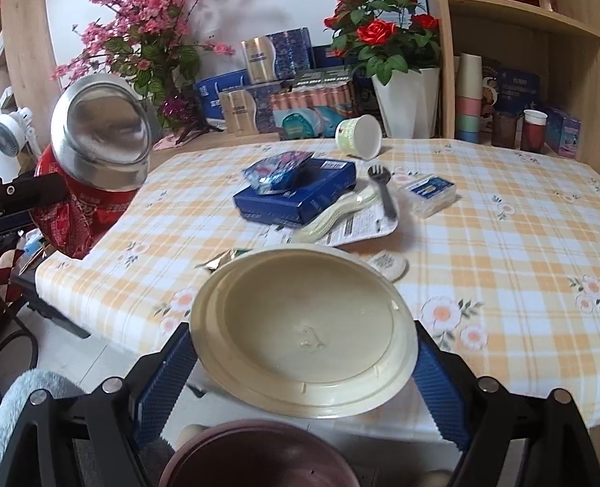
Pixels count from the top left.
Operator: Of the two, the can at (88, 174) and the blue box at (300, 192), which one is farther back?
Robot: The blue box, it's more distant.
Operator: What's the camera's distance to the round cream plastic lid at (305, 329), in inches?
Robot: Maybe 4.7 in.
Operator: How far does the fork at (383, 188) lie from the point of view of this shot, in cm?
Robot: Maybe 32.7 cm.
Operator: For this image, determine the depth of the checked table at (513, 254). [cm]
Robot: Depth: 27.5 cm.
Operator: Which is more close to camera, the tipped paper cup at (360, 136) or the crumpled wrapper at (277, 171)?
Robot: The crumpled wrapper, it seems.
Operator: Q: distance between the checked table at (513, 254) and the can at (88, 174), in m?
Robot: 0.384 m or so.
